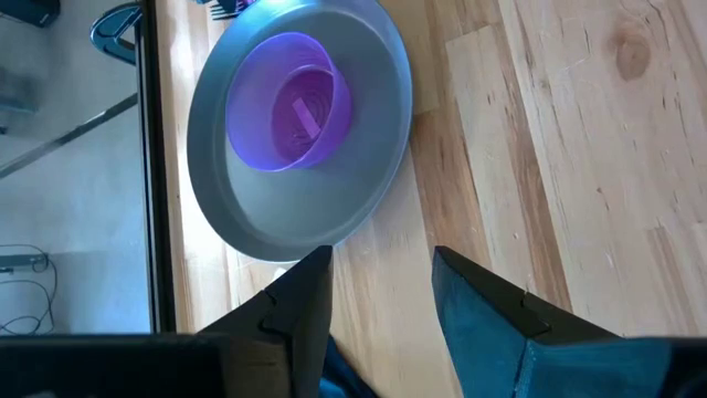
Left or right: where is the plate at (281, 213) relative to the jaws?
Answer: Looks like left.
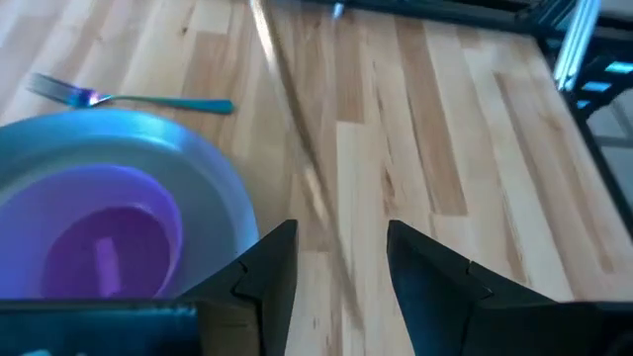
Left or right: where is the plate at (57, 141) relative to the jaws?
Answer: Looks like left.
